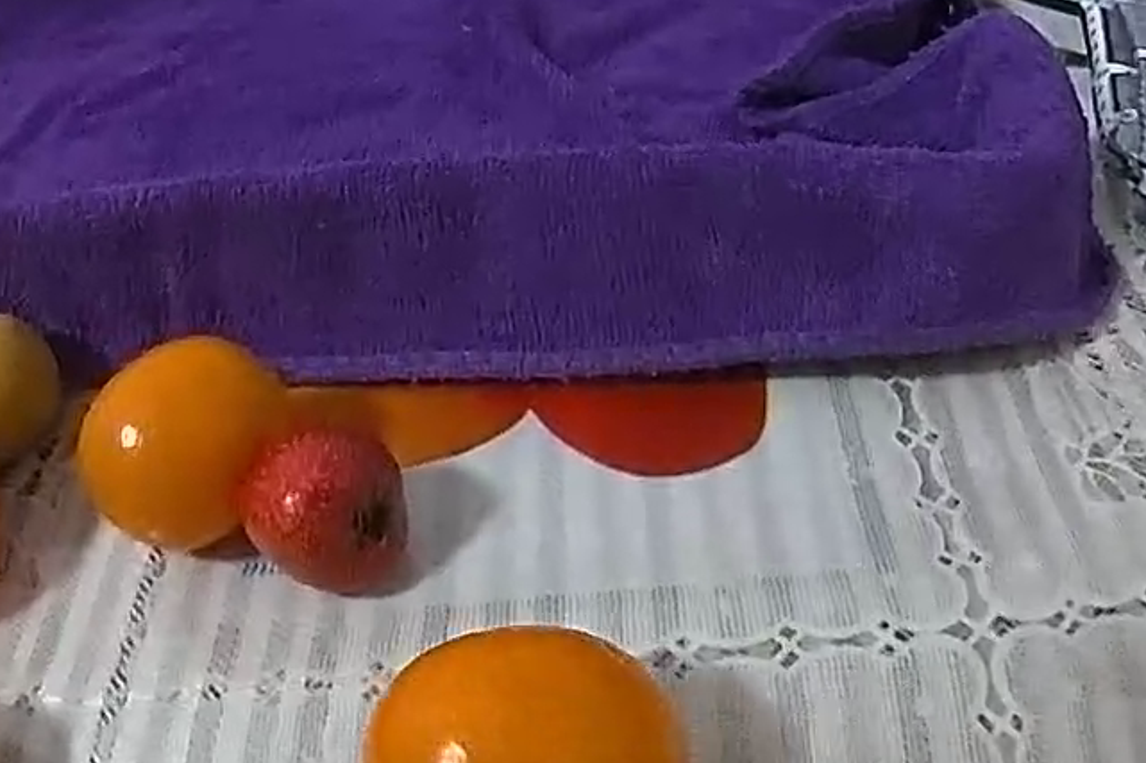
### If the red fruit @ (319,492) were pushed directly away from the centre of the photo, which way would it move in the image, right or left?
left

### Which half, top or bottom, does the red fruit @ (319,492) occupy after the frame is given a three-quarter turn anticlockwise?
top

